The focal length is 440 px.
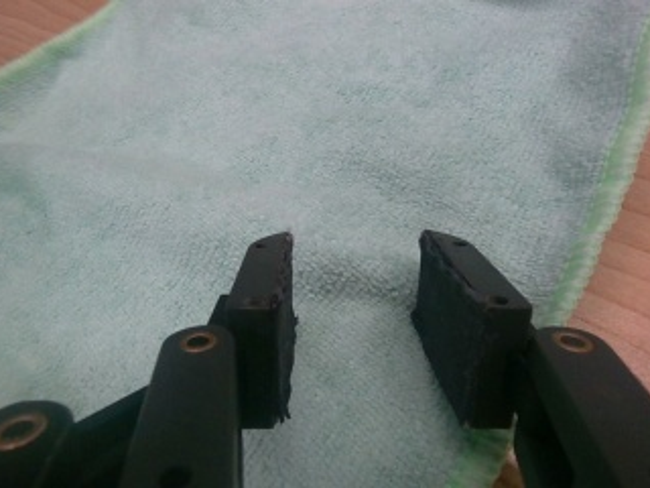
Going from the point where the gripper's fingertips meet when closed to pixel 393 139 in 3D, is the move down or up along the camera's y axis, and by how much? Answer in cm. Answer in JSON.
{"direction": "up", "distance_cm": 4.0}

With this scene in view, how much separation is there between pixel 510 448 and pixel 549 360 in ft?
0.079

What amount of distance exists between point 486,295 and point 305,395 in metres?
0.042

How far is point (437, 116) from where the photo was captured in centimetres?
13.3

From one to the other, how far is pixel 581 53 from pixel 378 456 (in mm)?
127

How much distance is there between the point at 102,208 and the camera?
5.73 inches

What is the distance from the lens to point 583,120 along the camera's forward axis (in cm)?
11.5

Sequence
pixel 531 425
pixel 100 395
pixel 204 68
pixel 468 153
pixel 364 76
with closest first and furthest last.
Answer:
pixel 531 425 → pixel 100 395 → pixel 468 153 → pixel 364 76 → pixel 204 68

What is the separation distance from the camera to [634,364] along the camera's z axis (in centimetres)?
9.5

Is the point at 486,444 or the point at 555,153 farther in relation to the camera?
the point at 555,153

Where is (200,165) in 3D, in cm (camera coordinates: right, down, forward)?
(-4.3, -2.7, 15.2)

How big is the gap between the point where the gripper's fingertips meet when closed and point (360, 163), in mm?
37

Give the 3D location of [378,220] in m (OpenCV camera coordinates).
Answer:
(0.014, -0.006, 0.113)

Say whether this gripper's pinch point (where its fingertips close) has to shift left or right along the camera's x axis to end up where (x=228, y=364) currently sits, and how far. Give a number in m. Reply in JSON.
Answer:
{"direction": "left", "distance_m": 0.021}

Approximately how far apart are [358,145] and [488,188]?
43 mm

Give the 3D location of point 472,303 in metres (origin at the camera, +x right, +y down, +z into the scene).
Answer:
(0.024, 0.010, 0.073)

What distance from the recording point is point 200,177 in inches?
5.76

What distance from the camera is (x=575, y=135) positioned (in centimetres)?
11.3

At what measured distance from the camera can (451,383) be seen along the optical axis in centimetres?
8.0

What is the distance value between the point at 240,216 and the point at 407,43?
0.301 ft

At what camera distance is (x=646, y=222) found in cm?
11.2

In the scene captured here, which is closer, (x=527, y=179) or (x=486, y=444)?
(x=486, y=444)

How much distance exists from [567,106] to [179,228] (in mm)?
114

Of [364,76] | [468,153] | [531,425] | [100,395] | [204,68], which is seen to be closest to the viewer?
[531,425]

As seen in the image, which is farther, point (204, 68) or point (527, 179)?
point (204, 68)

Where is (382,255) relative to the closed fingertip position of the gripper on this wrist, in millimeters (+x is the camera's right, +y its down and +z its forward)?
(6, -6, -10)

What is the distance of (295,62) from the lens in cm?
17.0
